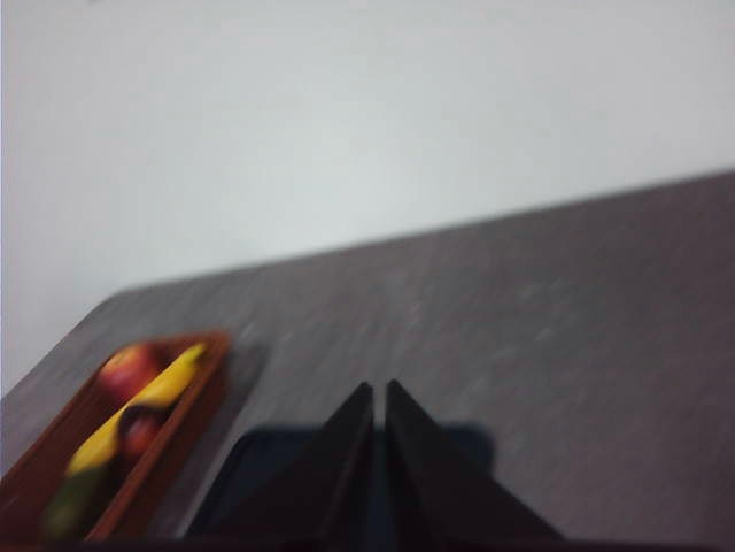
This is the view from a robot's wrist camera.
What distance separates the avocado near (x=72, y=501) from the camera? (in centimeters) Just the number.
48.1
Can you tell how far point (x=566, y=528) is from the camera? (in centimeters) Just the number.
36.4
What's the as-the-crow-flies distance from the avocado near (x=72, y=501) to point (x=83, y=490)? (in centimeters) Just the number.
1.4
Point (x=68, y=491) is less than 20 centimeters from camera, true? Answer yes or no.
no
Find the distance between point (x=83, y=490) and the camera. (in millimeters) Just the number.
493
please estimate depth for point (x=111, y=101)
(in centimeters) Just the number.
80.0
